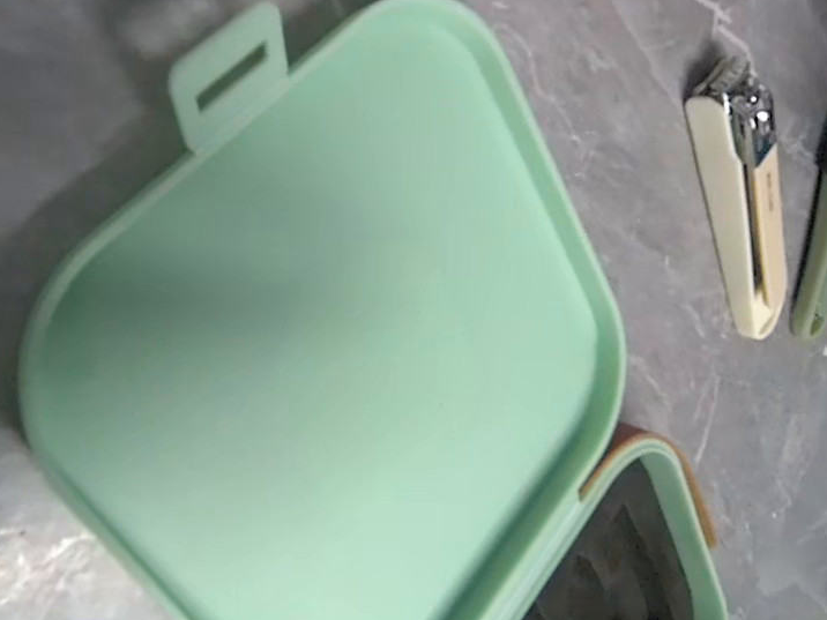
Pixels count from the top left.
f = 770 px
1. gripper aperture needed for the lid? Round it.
roughly 11 cm
